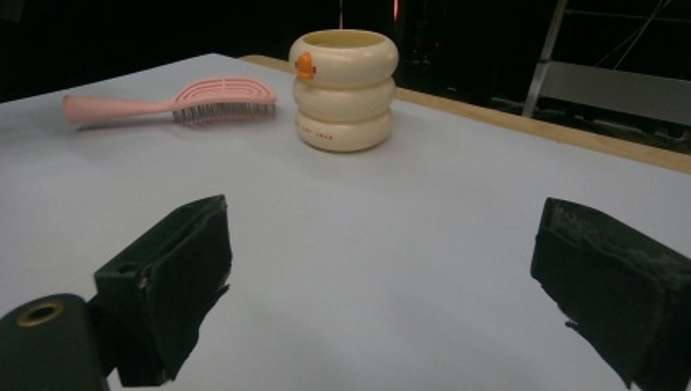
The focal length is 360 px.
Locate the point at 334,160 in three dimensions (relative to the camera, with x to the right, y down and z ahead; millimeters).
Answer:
(-9, -33, 341)

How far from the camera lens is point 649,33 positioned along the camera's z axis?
4.533ft

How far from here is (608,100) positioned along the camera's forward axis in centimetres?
141.5

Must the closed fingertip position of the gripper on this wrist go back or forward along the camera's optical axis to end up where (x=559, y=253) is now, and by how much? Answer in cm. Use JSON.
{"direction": "back", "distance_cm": 3.4}

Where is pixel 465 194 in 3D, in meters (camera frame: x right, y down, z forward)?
(0.101, 0.000, 0.296)

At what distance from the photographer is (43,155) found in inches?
13.88

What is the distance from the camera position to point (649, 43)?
1392mm

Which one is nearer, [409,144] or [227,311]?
[227,311]

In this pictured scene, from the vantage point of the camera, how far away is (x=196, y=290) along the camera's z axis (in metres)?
0.072

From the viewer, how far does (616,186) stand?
30.4 centimetres

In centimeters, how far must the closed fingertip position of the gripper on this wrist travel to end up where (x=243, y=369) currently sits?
11.9

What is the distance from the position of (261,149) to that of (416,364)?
256 millimetres

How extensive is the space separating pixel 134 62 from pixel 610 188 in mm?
1205

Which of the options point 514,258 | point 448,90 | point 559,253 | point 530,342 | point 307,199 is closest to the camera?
point 559,253

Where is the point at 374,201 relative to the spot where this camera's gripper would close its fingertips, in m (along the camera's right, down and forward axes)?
(0.015, -0.002, 0.177)

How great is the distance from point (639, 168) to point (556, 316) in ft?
0.732

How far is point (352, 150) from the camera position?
348 mm

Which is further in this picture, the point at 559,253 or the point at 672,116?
the point at 672,116

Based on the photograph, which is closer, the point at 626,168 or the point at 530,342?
the point at 530,342

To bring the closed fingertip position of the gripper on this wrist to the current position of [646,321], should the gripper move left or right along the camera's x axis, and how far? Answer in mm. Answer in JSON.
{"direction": "right", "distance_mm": 41}

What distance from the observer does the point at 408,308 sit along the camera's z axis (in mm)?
205

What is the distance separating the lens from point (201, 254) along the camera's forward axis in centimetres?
7.4

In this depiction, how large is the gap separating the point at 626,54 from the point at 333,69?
1.708 metres

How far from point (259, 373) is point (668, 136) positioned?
84.60 inches

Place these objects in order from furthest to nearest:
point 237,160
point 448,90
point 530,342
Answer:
point 448,90, point 237,160, point 530,342

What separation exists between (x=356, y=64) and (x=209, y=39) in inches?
46.15

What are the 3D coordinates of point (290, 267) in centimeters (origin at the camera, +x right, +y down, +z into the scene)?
(-3.5, 4.8, 23.1)
